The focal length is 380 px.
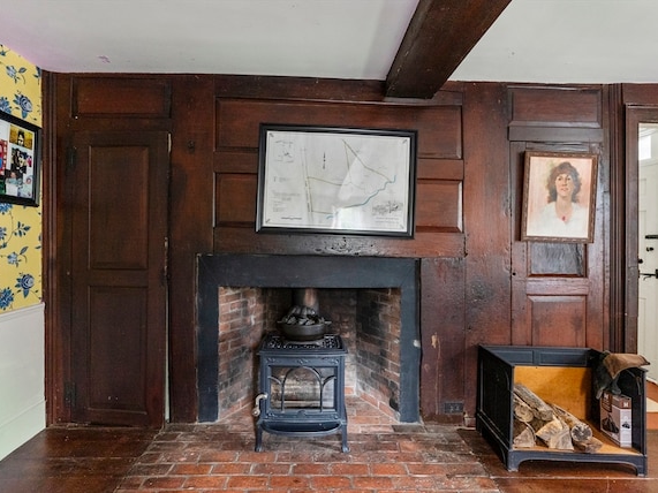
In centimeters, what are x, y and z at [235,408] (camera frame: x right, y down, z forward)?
(-63, 109, 254)

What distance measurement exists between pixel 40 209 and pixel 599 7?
3.14 metres

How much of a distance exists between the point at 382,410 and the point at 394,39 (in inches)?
88.7

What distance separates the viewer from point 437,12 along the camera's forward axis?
4.97 feet

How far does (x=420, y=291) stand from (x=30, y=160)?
248cm

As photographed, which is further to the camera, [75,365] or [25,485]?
[75,365]

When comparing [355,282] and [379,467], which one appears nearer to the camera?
[379,467]

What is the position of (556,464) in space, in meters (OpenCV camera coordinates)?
(1.21, 1.17, 2.04)

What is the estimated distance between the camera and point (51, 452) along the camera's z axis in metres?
2.06

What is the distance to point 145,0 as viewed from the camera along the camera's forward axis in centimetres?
165

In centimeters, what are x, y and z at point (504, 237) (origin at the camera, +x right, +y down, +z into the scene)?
(111, -5, 242)

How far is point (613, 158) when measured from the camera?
2434 millimetres

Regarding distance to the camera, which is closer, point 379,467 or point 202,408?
point 379,467

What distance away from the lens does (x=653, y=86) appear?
2.44 meters

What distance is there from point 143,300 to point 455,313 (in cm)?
196

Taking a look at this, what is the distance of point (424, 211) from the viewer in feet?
7.89

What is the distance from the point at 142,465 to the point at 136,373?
572mm

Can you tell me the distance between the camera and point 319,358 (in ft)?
7.18

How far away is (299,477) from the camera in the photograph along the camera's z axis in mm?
1856

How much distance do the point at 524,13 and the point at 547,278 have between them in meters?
1.53

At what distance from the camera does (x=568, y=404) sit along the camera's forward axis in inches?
92.3
